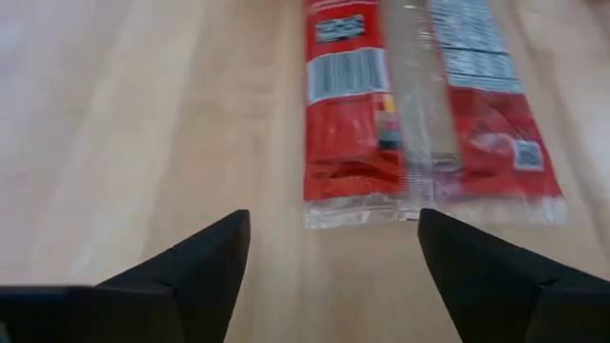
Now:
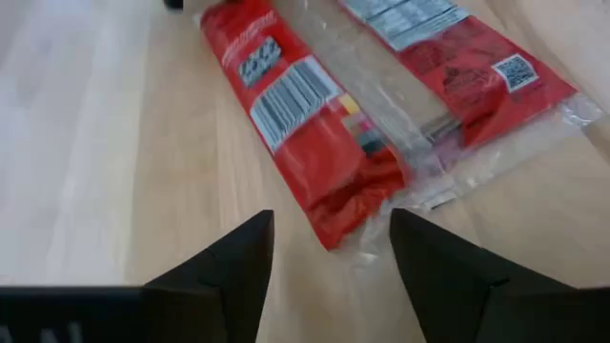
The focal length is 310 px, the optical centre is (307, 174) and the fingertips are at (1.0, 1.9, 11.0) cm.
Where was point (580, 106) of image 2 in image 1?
[557, 207]
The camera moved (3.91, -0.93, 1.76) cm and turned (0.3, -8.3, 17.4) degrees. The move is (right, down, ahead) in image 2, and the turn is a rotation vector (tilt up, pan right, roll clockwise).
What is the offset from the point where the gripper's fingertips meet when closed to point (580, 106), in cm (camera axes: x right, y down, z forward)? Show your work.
Match in image 1: (557, 207)
Lens distortion: small
With the camera's turn undone = (557, 207) rotated by (-0.3, 8.3, -17.4) degrees = (639, 119)
Shift in x = 639 - 580 = 59 px
Pixels from centre = 639 - 307 = 332 px
Depth = (focal length * move right - pixels from centre * move ahead) / shift = (310 * 3.91 - 332 * 1.76) / 59 = (1212.1 - 584.32) / 59 = 627.78 / 59 = 10.6 cm
Right of the camera: about 9.5 cm
Down from the camera: about -2.4 cm
Offset = (right, down, depth) - fingertips = (9.5, -2.4, 10.6) - (1.0, 1.9, 11.0) = (8.5, -4.3, -0.4) cm
Between the fingers? no
